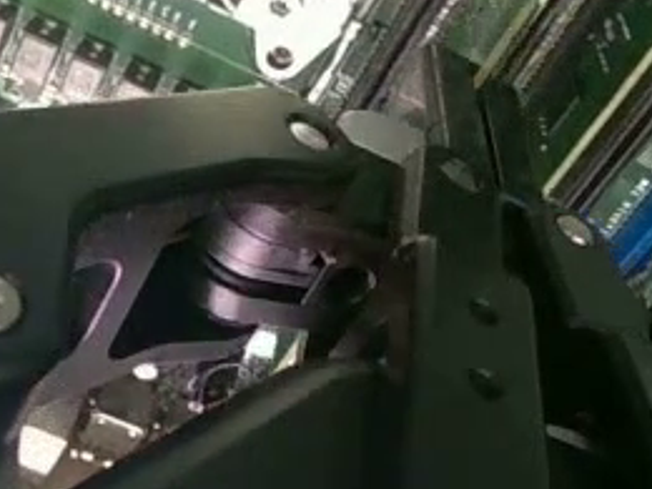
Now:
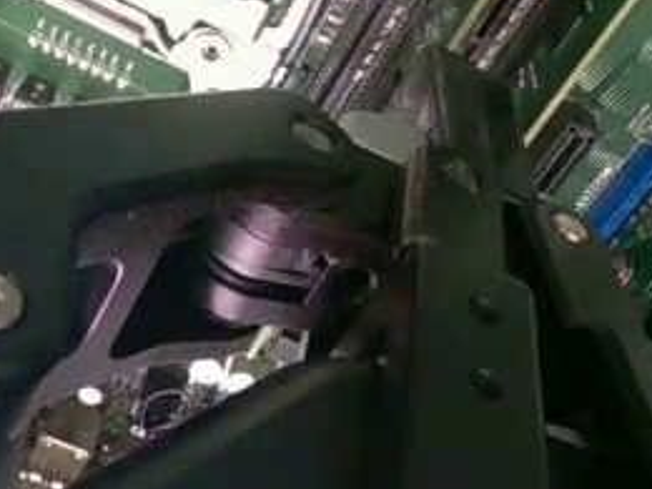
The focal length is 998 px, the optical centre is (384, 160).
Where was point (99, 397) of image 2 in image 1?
[153, 373]
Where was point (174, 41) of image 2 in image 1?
out of view
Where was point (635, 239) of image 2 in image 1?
out of view
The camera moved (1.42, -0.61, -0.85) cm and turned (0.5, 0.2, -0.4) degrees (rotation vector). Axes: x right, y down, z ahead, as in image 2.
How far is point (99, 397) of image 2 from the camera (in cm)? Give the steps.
Match in image 1: (153, 373)
Lens distortion: small
Corrected for the turn = (153, 373) rotated by (-0.5, -0.2, 0.4) degrees = (147, 381)
Disparity in x = 147 - 99 = 48 px
Pixels from centre = 147 - 384 = -237 px
Depth = (focal length * move right - pixels from centre * move ahead) / disparity = (998 * 1.42 - (-237) * (-0.85)) / 48 = (1417.16 - 201.45) / 48 = 1215.71 / 48 = 25.3 cm
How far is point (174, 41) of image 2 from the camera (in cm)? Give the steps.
Match in image 1: out of view, so can't triangulate
Depth ≈ 19.9 cm
